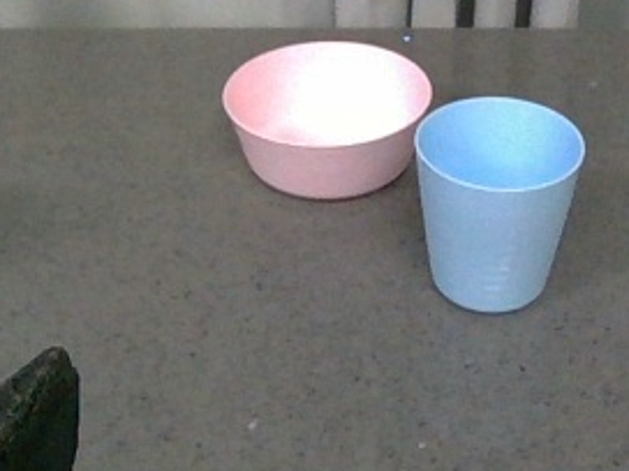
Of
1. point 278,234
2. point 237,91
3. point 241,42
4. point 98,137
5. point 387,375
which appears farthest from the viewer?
point 241,42

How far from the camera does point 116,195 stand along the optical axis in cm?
54.0

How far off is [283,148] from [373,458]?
0.19 metres

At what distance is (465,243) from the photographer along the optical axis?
41.5 centimetres

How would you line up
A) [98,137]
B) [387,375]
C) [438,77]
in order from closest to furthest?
[387,375] → [98,137] → [438,77]

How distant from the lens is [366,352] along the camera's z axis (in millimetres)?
426

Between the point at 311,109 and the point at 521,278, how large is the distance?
0.21 metres

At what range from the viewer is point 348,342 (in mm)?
430

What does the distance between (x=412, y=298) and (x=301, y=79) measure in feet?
0.64

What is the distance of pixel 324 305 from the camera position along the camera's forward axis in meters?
0.45

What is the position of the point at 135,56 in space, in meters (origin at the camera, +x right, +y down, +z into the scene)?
(-0.133, -0.135, 0.693)

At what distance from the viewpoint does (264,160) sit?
0.52 metres

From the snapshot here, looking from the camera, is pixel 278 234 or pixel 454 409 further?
pixel 278 234

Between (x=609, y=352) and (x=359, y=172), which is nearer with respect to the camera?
(x=609, y=352)

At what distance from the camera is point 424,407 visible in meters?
0.40

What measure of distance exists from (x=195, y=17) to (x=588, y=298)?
41.2cm

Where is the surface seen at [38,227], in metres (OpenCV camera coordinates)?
(-0.150, -0.005, 0.516)

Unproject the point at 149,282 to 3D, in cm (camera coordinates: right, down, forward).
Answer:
(-8.2, 2.3, 47.4)

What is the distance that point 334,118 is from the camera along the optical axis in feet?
1.93

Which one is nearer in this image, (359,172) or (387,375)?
(387,375)

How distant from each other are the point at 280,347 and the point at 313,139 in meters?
0.19

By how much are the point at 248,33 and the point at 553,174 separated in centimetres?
35.6

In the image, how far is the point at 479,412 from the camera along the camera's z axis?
1.288 feet
